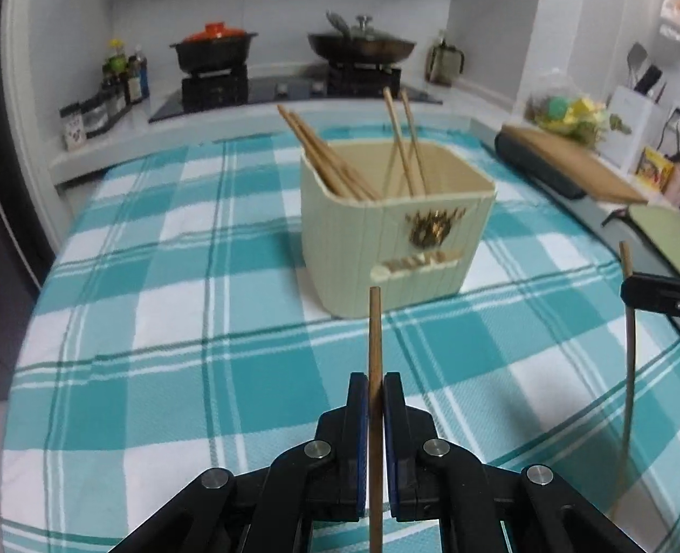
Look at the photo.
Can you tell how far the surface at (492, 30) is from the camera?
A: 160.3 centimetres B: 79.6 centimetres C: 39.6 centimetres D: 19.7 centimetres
B

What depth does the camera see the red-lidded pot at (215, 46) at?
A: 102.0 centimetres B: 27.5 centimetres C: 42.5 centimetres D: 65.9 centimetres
D

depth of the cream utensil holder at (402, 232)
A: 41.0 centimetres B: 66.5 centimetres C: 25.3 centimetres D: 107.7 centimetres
C

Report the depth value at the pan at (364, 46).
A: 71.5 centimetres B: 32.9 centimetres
A

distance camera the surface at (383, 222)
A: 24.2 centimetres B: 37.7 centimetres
A

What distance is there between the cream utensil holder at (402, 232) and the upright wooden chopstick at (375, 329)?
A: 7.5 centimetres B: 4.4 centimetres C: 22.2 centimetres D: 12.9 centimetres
D

